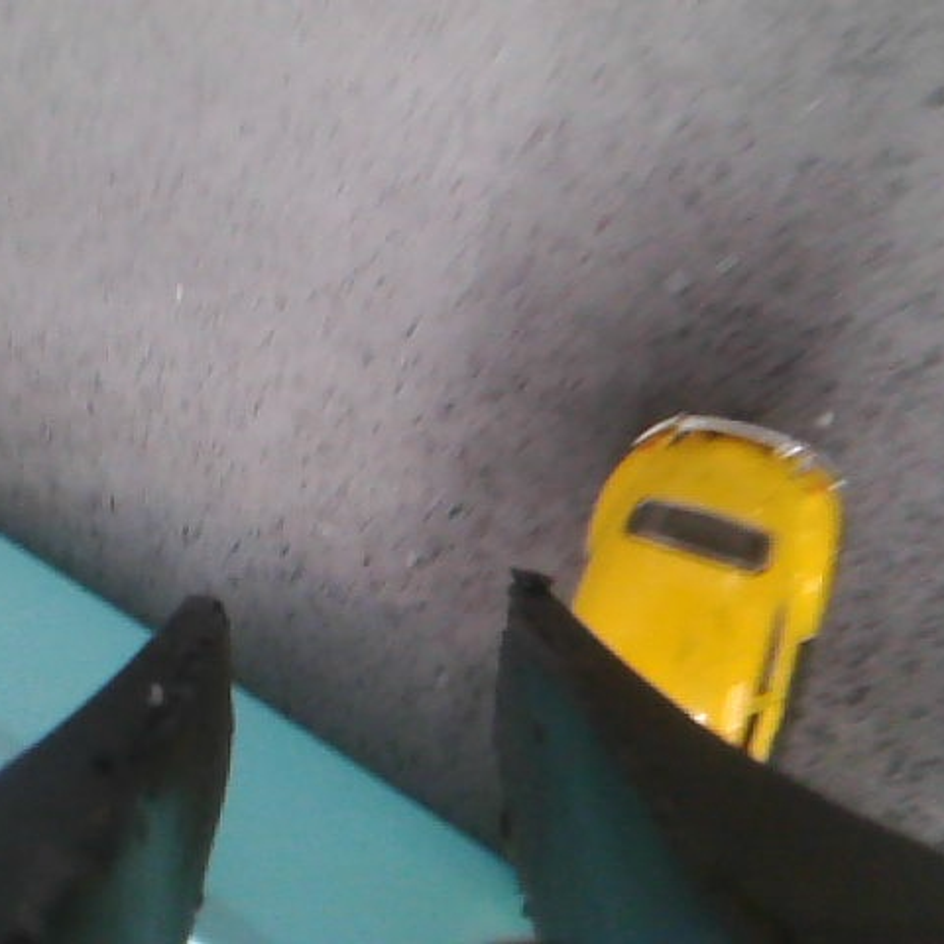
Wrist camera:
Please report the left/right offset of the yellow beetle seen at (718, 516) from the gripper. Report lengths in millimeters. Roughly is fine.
I need to move sideways to line up with the yellow beetle seen at (718, 516), and the move is 68 mm to the right.

